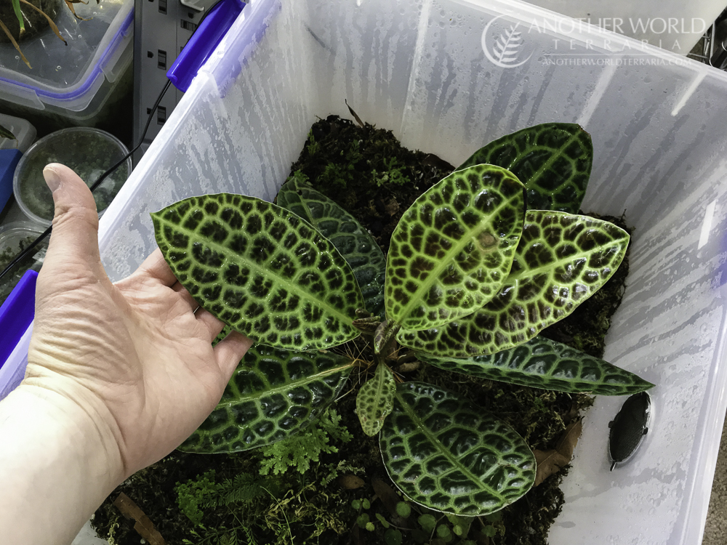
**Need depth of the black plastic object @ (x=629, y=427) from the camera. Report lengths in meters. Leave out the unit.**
0.489

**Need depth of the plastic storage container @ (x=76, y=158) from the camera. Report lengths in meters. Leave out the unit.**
0.687

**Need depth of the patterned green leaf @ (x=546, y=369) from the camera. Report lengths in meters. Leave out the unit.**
0.423

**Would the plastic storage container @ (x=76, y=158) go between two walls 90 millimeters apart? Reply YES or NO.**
NO

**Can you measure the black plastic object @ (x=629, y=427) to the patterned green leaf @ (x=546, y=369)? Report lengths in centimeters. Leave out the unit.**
11.7

